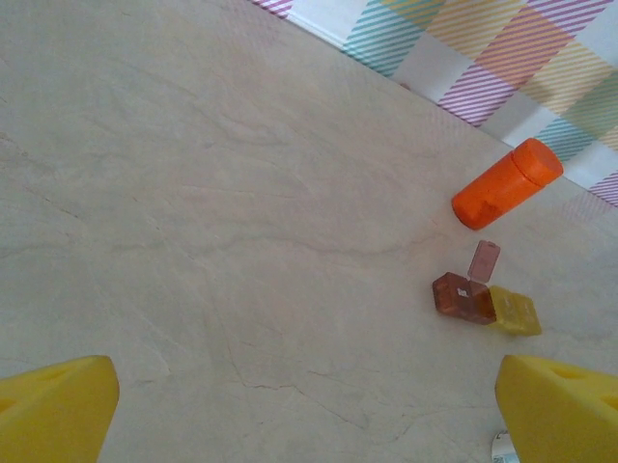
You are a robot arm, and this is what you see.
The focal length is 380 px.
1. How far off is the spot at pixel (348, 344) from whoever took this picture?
In this image, the depth of the spot at pixel (348, 344) is roughly 295 millimeters.
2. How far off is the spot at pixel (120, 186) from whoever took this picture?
In this image, the depth of the spot at pixel (120, 186) is roughly 278 millimeters.
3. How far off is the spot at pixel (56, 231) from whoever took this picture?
In this image, the depth of the spot at pixel (56, 231) is roughly 242 millimeters.
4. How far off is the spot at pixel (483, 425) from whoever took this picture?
In this image, the depth of the spot at pixel (483, 425) is roughly 312 millimeters.
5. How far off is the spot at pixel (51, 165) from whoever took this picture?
In this image, the depth of the spot at pixel (51, 165) is roughly 263 millimeters.
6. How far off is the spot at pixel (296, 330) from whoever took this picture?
In this image, the depth of the spot at pixel (296, 330) is roughly 282 millimeters.
